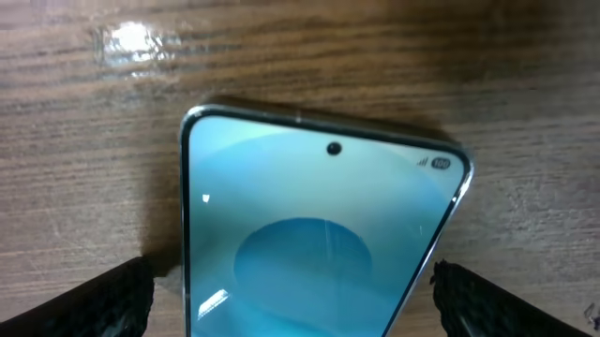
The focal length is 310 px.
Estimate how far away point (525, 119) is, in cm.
7.8
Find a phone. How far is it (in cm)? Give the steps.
Location: (320, 199)
Opposite edges: (182, 219), (446, 219)
Size in the image = 446 − 182 = 264 px
Physical size ≈ 7.2 cm
Distance from the camera = focal length × physical size / size in the image = 310 × 7.2 / 264 = 8.5 cm
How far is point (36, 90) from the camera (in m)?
0.07
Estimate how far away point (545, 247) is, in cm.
10.1
